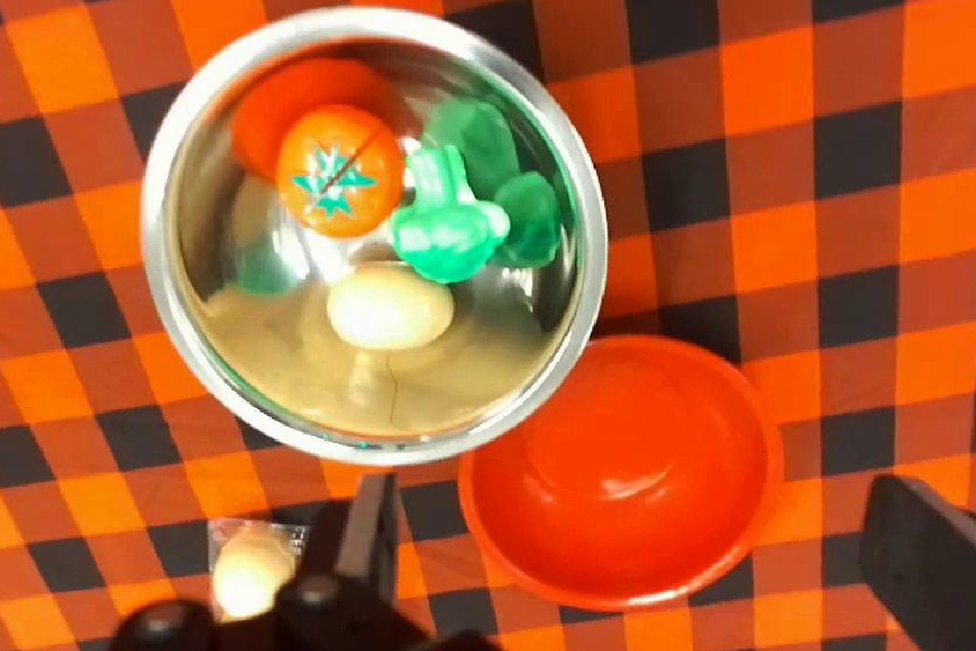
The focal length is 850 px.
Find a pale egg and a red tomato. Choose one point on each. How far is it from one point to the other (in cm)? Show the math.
Pale egg: pixel (390, 309), depth ≈ 41.6 cm
Red tomato: pixel (340, 176), depth ≈ 37.0 cm
Offset in the image plane ≈ 5.5 cm
Depth offset = 41.6 − 37.0 = 4.6 cm
Total distance = √(offset in the image plane² + depth offset²) = √(5.5² + 4.6²) = 7.2 cm
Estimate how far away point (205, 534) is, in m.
0.525
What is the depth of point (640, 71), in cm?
39.2
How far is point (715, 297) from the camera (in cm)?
43.9
